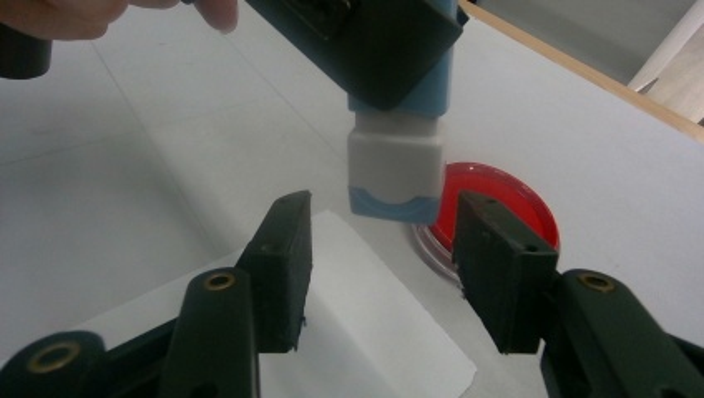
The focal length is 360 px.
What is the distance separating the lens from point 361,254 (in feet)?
0.583

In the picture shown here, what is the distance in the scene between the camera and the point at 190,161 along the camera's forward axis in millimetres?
201

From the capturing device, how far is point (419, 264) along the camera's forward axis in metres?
0.180

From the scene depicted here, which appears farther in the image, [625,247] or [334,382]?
[625,247]

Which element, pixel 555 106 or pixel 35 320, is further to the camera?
pixel 555 106

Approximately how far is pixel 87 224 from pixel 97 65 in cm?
13.8

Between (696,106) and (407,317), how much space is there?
2.468 meters

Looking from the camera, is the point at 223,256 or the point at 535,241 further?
the point at 223,256

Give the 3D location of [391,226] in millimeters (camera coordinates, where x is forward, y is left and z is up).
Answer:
(193, -21, -15)

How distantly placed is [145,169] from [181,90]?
7.6cm

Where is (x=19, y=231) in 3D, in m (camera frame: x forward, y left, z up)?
(0.157, 0.146, -0.015)

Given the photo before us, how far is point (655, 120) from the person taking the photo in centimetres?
32.6

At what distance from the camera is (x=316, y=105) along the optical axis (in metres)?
0.255

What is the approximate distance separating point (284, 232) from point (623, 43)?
171.2 cm

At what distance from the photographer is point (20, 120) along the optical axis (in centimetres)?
19.9

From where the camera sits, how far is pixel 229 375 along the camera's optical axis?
4.8 centimetres

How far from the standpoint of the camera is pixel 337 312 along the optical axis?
0.511 feet

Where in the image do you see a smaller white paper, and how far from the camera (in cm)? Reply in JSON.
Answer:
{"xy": [366, 332], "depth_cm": 15.2}
